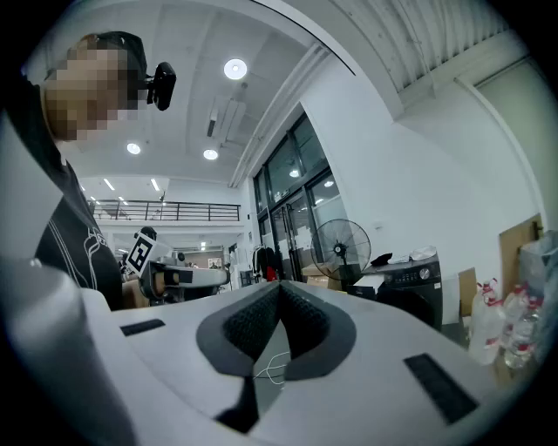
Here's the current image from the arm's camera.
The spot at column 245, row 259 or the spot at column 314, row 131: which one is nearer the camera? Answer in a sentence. Between the spot at column 245, row 259 and the spot at column 314, row 131, the lens is nearest to the spot at column 314, row 131.
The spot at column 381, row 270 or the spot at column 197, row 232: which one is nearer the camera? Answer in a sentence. Between the spot at column 381, row 270 and the spot at column 197, row 232, the lens is nearest to the spot at column 381, row 270.
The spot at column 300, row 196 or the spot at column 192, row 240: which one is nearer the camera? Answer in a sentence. Between the spot at column 300, row 196 and the spot at column 192, row 240, the lens is nearest to the spot at column 300, row 196.
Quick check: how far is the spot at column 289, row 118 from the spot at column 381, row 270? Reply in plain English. Straight-line distance, the spot at column 289, row 118 to the spot at column 381, row 270: 4.22 m.
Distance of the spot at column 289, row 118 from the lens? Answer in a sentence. The distance from the camera to the spot at column 289, row 118 is 3.31 m.
